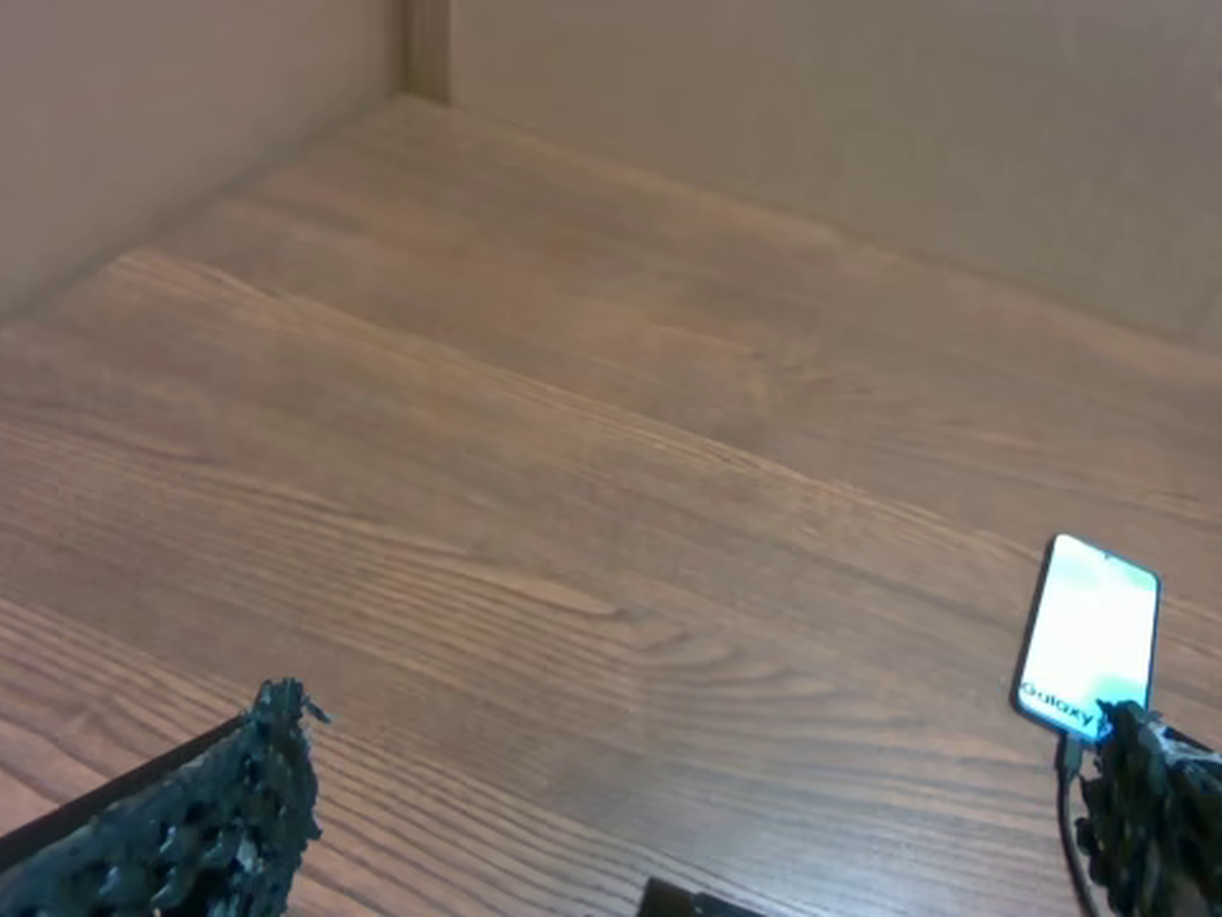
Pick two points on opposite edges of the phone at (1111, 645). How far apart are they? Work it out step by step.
Actual size: about 8.1 cm
Edges: (1031, 626), (1155, 656)
Apparent size = sqrt((1155 - 1031)^2 + (656 - 626)^2) = 128 px
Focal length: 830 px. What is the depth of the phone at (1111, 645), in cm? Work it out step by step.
Distance = focal length * actual size / apparent size = 830 * 8.1 / 128 = 52.5 cm
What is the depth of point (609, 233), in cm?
77.0
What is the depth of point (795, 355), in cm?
68.8
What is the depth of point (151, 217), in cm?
66.0
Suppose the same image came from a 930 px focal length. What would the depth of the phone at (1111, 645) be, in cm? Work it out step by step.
Distance = focal length * actual size / apparent size = 930 * 8.1 / 128 = 58.9 cm
